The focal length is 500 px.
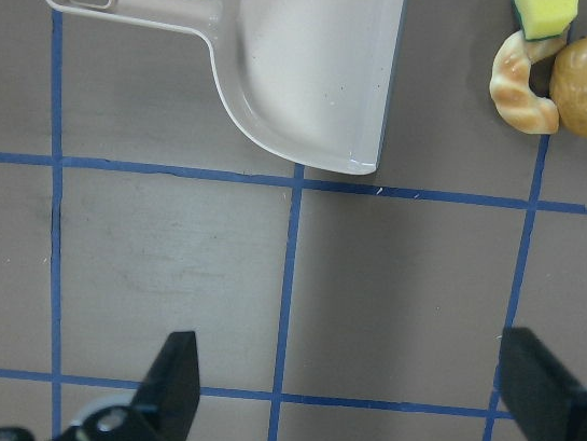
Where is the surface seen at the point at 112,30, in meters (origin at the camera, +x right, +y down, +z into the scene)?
(-0.171, -0.179, 0.479)

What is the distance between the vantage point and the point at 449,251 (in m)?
0.52

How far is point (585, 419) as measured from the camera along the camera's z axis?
95 millimetres

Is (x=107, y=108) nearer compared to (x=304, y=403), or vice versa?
(x=107, y=108)

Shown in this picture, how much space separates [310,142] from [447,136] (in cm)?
13.6

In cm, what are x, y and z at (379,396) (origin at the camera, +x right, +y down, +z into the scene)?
(9.4, 19.2, 55.2)

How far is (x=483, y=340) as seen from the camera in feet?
1.76

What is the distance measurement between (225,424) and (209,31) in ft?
1.34

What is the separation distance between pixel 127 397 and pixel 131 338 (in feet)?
0.21

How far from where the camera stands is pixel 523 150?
495 millimetres

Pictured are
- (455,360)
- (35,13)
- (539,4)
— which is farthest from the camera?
(455,360)

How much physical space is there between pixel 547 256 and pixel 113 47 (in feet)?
1.58

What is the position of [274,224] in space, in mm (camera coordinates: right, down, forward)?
(-20, 4, 514)

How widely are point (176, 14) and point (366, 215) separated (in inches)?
10.04

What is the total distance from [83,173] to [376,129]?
0.960 ft

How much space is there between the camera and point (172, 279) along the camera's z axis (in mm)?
529

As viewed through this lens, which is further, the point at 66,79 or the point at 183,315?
the point at 183,315

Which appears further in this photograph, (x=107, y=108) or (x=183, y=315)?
(x=183, y=315)

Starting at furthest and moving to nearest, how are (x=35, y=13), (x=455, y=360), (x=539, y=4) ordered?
1. (x=455, y=360)
2. (x=35, y=13)
3. (x=539, y=4)

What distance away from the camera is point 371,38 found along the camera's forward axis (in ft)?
1.54

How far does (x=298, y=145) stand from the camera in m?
0.49

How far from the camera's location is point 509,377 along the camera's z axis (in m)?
0.13

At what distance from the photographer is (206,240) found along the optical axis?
519 millimetres
